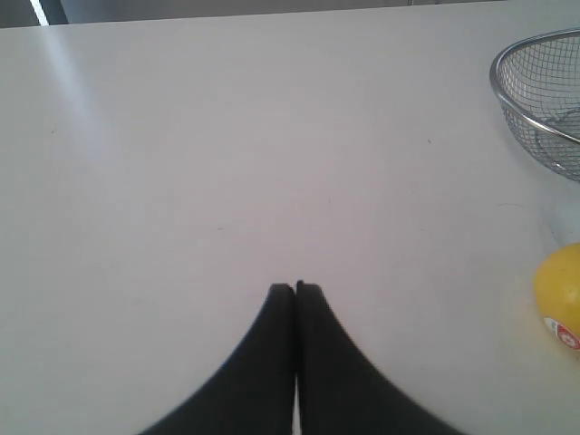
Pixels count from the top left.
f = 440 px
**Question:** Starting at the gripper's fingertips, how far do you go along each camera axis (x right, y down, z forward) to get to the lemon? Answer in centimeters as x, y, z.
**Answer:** (13.9, 1.3, 11.7)

